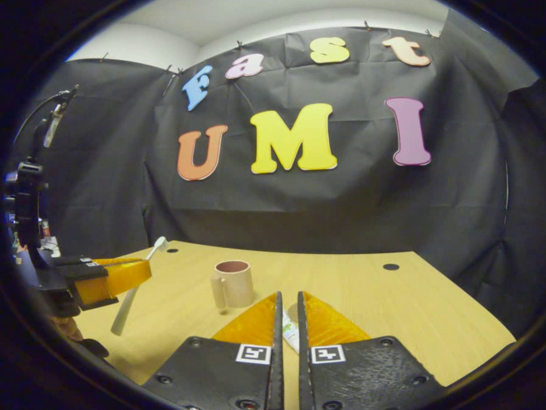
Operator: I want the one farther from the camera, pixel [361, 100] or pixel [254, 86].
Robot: pixel [254, 86]
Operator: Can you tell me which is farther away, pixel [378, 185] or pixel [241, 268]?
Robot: pixel [378, 185]
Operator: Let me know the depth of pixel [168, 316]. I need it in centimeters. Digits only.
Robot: 28.5
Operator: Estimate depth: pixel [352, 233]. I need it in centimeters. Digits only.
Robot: 66.2
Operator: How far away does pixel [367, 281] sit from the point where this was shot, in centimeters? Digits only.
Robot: 41.2
